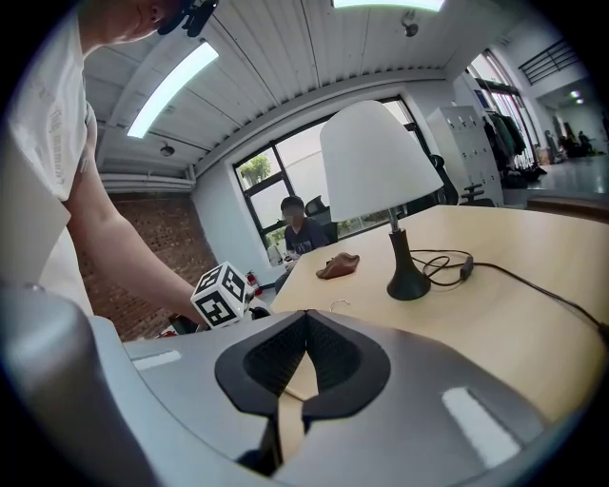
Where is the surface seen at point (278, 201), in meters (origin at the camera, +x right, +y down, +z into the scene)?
(-0.560, -0.699, 2.591)

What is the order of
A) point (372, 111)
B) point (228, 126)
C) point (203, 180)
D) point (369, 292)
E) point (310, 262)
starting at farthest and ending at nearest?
point (203, 180)
point (228, 126)
point (310, 262)
point (369, 292)
point (372, 111)

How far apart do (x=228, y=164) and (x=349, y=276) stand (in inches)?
119.51

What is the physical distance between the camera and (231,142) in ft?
6.736

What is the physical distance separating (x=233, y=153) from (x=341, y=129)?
111.52 inches

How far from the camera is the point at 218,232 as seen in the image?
263.2 centimetres

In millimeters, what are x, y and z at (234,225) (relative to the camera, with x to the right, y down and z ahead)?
(-1405, -243, 2547)

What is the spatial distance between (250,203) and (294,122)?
5.489ft

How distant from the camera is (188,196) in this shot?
8.183 ft

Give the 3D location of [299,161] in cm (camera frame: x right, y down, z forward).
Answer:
(-16.5, -139.3, 239.3)

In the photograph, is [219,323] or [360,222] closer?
[219,323]

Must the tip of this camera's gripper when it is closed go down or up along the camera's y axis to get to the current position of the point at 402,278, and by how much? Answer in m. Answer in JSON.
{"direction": "down", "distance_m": 0.029}

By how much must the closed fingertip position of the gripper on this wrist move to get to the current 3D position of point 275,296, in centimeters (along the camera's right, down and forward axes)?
(-54.4, 91.3, 216.3)

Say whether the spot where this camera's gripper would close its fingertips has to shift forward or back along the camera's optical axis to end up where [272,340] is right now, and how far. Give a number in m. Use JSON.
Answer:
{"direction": "back", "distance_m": 0.037}

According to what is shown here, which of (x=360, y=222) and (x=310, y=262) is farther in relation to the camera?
(x=360, y=222)

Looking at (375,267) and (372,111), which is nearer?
(372,111)

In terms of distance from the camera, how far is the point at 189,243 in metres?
2.269

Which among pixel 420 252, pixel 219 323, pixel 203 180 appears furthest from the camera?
pixel 203 180

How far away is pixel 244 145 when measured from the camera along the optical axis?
215.1cm

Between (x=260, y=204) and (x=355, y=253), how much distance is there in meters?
2.465

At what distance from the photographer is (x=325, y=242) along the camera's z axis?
1.159 m

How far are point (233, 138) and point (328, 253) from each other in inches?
103.64

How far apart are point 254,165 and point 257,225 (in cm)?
119.8

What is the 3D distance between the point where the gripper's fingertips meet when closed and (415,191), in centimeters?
18.7

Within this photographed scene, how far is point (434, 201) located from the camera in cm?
138.8

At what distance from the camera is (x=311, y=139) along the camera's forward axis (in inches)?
89.59

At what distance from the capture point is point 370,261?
48.1cm
